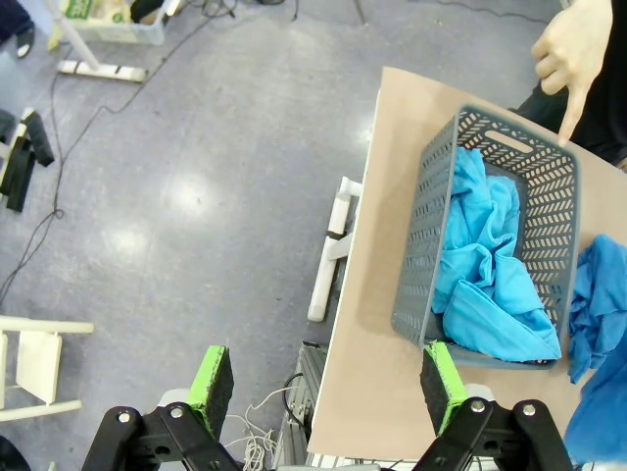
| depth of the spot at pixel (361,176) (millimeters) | 1376 |
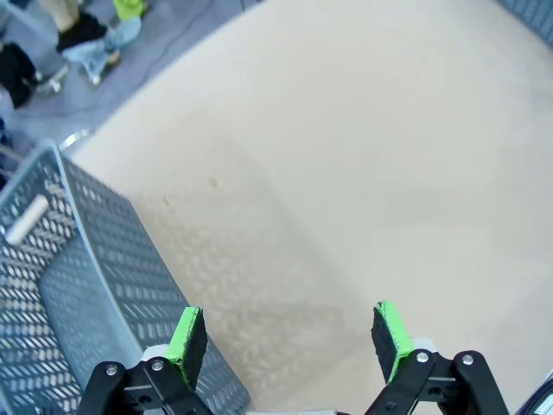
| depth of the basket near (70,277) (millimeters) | 330 |
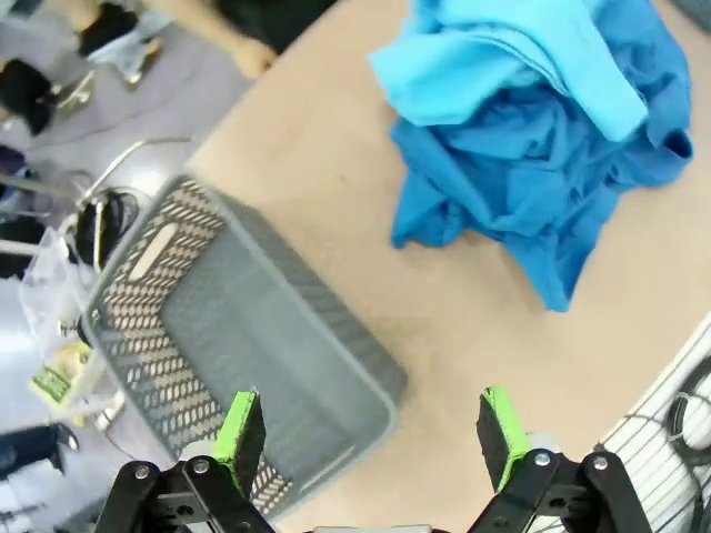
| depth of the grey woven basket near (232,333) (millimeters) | 456 |
